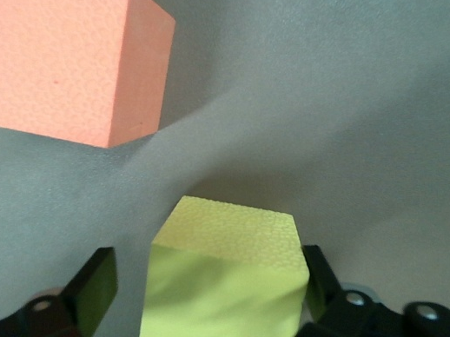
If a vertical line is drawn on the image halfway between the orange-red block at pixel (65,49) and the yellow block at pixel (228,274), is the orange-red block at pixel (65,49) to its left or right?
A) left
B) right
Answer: A
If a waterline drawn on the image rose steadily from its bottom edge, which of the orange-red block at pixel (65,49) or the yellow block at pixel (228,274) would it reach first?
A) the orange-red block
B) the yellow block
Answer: B
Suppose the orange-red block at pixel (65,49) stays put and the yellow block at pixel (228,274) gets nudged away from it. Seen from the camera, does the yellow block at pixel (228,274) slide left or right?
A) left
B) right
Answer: B
